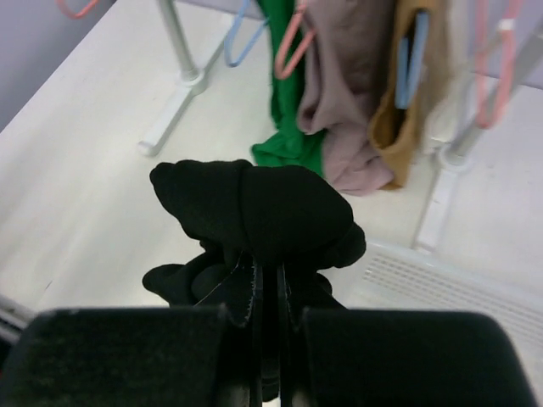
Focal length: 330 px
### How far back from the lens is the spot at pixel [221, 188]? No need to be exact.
about 0.13 m

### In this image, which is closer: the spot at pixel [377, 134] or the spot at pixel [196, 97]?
the spot at pixel [377, 134]

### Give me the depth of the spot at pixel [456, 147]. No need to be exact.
about 0.52 m

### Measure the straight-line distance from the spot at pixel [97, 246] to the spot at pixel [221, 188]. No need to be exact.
about 0.50 m

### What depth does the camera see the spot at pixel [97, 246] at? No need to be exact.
about 0.54 m

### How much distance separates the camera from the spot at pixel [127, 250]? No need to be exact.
about 0.53 m

